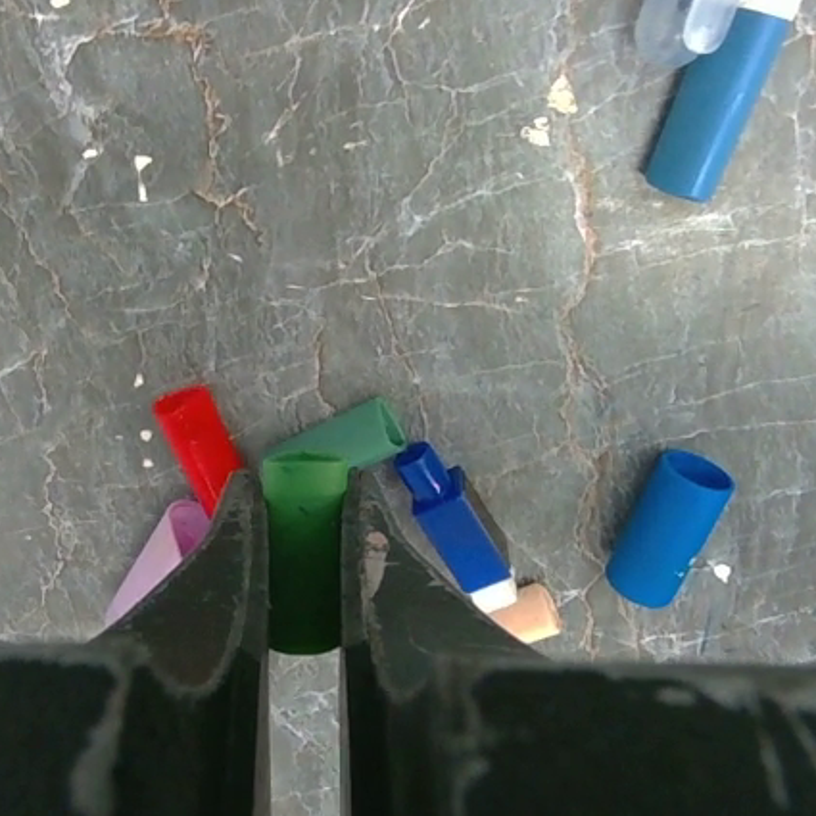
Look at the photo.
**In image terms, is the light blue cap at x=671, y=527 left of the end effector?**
nope

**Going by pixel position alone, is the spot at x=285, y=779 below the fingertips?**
yep

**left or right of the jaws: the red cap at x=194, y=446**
left

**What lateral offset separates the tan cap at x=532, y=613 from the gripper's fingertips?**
right by 4.9 centimetres

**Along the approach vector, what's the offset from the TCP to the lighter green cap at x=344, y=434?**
2.2 centimetres

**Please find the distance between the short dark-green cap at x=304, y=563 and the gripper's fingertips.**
3.7 centimetres

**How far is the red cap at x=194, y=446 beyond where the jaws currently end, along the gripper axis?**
2.2 centimetres

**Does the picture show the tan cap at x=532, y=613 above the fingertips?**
nope

